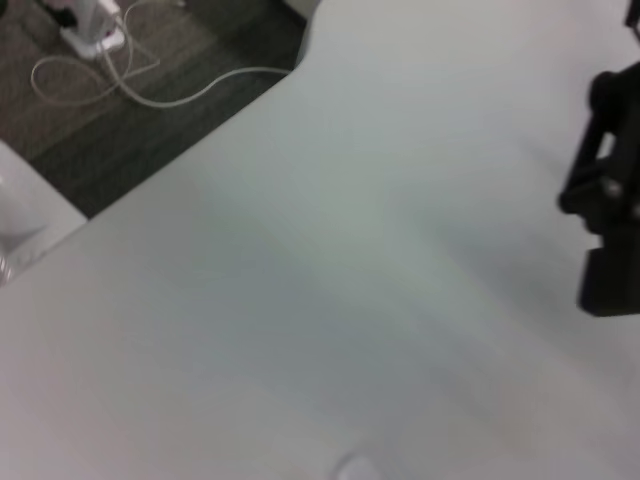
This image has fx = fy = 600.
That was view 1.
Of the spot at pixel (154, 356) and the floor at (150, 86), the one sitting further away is the floor at (150, 86).
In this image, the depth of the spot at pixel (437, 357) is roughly 27 centimetres.
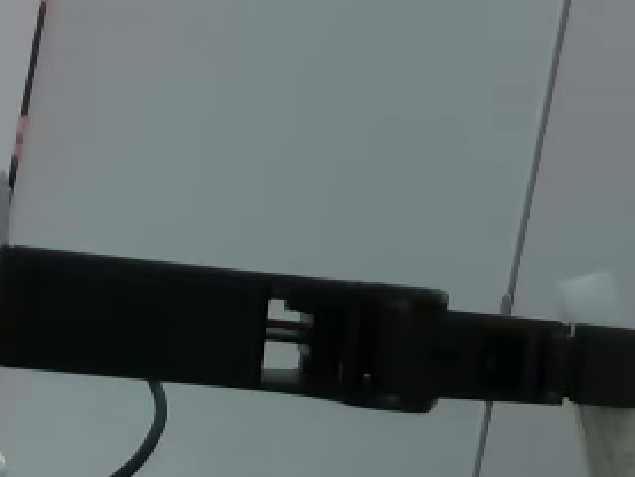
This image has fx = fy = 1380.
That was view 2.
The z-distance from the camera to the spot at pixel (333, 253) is 69 centimetres.
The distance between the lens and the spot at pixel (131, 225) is 81 centimetres.
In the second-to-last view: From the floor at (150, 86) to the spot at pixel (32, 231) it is 57 centimetres.
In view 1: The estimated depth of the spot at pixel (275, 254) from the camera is 27 centimetres.
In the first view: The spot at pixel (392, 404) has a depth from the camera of 25 centimetres.
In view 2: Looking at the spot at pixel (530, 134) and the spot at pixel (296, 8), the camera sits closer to the spot at pixel (530, 134).
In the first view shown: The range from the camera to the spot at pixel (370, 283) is 28 centimetres.
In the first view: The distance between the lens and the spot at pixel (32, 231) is 73 centimetres.
